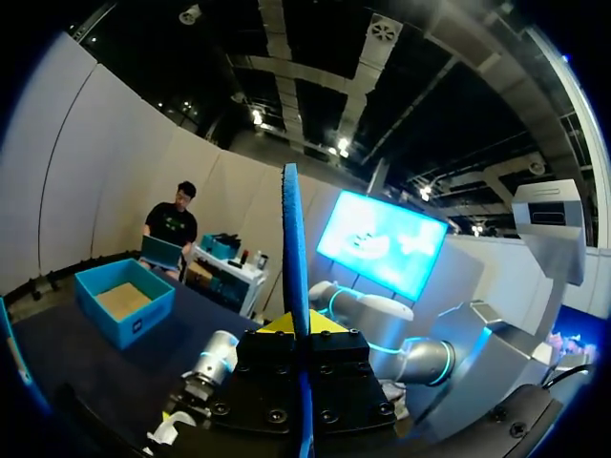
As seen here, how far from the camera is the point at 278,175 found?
247.5 cm

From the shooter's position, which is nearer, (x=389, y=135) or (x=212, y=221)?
(x=212, y=221)

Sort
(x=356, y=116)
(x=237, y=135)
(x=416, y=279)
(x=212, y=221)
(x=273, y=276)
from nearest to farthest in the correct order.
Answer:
(x=416, y=279) < (x=273, y=276) < (x=212, y=221) < (x=356, y=116) < (x=237, y=135)

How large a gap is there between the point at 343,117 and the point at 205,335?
16.172ft

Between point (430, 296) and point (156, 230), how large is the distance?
3.138m

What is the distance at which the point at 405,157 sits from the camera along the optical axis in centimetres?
472.9

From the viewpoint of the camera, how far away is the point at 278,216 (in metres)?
2.433

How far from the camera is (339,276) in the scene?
2081 mm

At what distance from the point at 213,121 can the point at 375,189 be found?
523.2cm

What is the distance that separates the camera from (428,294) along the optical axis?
2.022 metres

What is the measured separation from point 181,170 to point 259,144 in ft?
15.227

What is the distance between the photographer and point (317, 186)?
2283 millimetres

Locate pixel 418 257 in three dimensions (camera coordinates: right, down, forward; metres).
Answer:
(0.881, 0.180, 1.370)

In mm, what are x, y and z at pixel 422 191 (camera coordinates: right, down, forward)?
(3615, -1298, 5315)

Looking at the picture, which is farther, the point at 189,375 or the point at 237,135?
the point at 237,135

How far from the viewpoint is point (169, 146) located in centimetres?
196.2

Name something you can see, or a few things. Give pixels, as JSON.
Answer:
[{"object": "insole", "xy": [294, 259]}]

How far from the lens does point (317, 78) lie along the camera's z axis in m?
3.279
